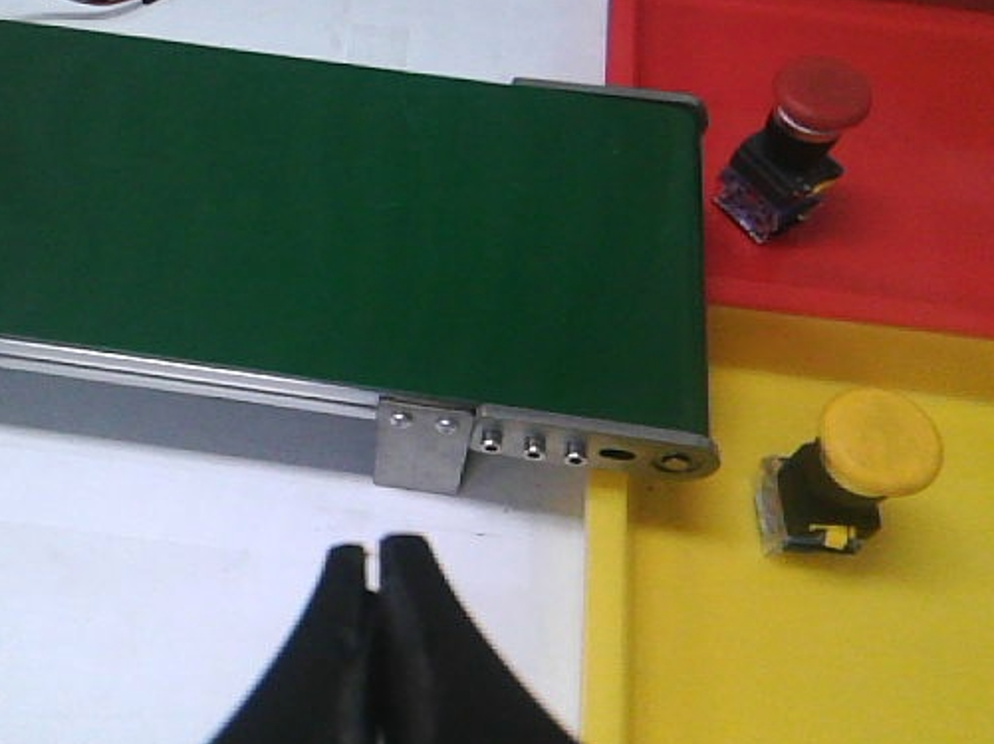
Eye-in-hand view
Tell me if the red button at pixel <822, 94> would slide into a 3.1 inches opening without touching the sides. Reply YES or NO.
YES
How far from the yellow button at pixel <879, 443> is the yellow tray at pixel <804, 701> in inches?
about 3.8 inches
